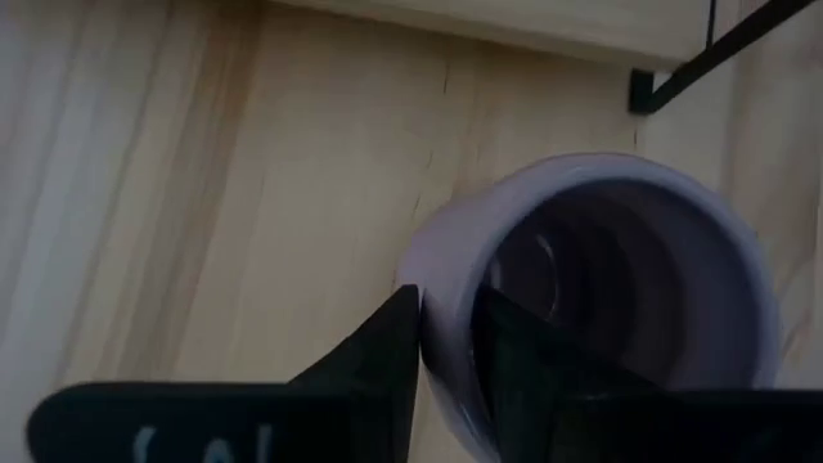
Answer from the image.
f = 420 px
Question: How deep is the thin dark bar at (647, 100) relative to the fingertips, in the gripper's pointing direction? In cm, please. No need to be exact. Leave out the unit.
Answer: 12

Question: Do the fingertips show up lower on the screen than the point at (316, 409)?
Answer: no

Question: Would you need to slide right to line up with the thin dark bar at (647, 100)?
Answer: yes

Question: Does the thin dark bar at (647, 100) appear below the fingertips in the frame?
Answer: no

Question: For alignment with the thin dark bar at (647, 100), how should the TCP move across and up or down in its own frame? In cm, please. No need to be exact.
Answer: right by 10 / up by 5

